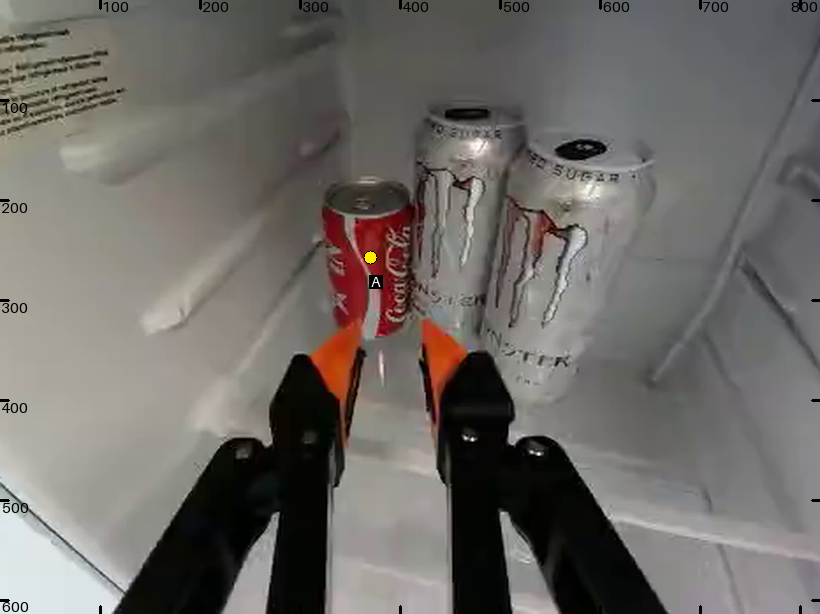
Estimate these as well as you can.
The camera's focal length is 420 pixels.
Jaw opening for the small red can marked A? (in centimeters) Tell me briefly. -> Around 5.3 cm across.
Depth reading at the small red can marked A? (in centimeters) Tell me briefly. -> Maybe 25.7 cm.
